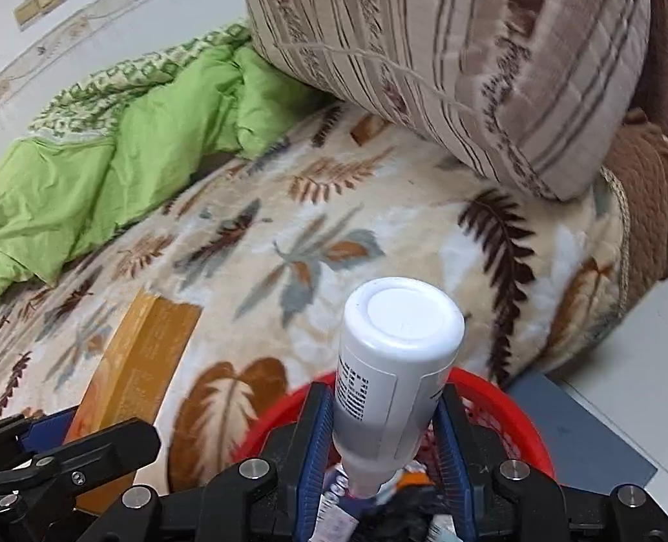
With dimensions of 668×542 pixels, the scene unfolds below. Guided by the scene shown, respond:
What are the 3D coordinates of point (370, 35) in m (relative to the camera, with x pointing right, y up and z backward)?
(0.038, 0.300, -0.440)

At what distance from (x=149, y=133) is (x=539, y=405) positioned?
875 millimetres

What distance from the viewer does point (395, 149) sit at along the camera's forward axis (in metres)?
0.552

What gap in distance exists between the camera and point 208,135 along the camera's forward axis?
2.617ft

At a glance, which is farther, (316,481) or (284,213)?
(284,213)

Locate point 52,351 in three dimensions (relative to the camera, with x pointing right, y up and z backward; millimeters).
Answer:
(-459, -122, -512)

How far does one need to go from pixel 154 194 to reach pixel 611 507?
86.9cm

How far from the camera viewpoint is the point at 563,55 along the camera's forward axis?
212mm

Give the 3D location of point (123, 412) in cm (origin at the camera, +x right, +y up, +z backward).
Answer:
(-8.2, -5.2, -12.9)

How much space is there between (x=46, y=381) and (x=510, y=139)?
0.652 meters

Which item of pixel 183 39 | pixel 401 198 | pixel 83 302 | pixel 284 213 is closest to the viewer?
pixel 401 198

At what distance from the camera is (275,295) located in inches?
14.95

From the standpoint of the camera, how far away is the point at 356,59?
0.513 m

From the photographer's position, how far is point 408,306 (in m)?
0.097

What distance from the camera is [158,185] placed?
0.772m

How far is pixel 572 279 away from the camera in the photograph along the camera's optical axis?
0.332 m

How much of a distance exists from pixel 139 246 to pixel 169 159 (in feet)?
0.702

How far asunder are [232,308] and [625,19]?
0.438 m

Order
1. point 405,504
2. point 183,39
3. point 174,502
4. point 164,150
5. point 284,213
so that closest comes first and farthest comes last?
1. point 174,502
2. point 405,504
3. point 284,213
4. point 164,150
5. point 183,39

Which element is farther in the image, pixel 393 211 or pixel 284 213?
pixel 284 213

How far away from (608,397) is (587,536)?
0.674m

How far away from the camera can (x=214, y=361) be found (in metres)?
0.341

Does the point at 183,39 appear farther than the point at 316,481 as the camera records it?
Yes
